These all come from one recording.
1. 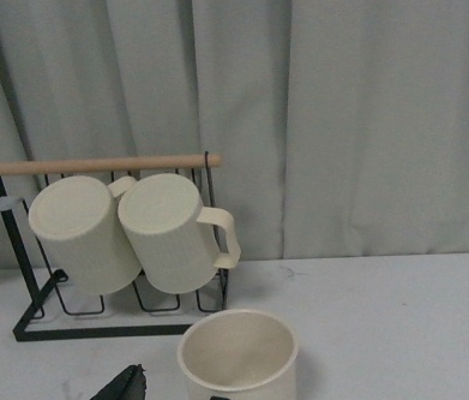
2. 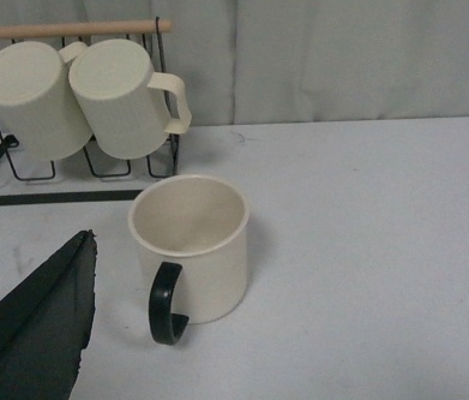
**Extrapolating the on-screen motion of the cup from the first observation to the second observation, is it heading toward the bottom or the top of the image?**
the top

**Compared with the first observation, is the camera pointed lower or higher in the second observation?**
lower

